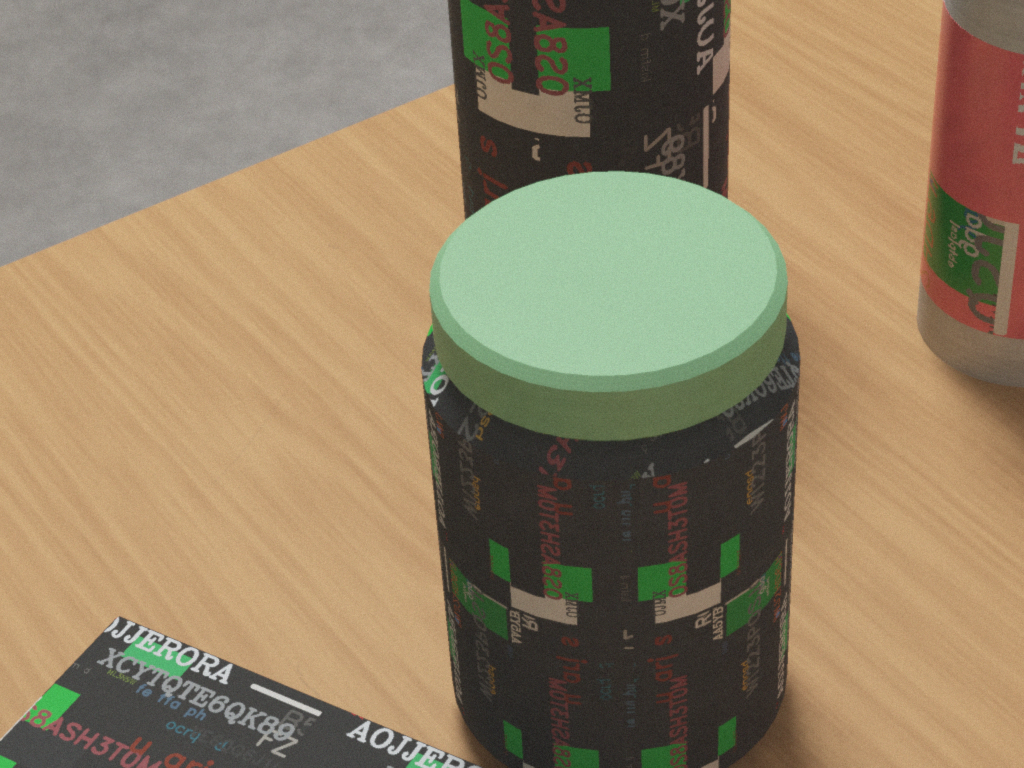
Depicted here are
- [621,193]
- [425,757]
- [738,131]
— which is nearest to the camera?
[621,193]

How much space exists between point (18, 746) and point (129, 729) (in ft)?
0.07

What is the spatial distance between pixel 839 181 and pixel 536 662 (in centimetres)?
23.5

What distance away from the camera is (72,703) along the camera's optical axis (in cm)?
47.2

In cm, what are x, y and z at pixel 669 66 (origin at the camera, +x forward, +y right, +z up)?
(53.1, 3.7, 7.5)

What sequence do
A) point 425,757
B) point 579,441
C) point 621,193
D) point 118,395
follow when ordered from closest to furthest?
point 579,441, point 621,193, point 425,757, point 118,395

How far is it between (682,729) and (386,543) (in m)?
0.10

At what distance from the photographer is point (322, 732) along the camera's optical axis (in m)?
0.46

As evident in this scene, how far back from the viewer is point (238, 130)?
2.17m

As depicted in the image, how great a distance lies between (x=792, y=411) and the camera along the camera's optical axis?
16.34 inches

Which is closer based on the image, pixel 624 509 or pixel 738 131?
pixel 624 509

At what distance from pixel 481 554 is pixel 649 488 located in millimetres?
41

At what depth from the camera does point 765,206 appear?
612mm

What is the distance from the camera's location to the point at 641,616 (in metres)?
0.42

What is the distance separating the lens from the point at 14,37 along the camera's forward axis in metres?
2.32

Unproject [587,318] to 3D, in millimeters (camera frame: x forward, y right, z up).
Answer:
(398, 13, 12)

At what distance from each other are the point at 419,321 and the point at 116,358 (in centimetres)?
7.8

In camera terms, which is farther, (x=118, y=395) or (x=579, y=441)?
(x=118, y=395)

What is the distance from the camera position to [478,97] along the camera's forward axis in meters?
0.55

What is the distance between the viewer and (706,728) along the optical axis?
44.3cm

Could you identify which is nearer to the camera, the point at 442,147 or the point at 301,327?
the point at 301,327

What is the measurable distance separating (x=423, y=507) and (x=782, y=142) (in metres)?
0.17

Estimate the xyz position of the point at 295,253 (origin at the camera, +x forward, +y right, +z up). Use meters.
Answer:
(0.607, -0.059, 0.035)
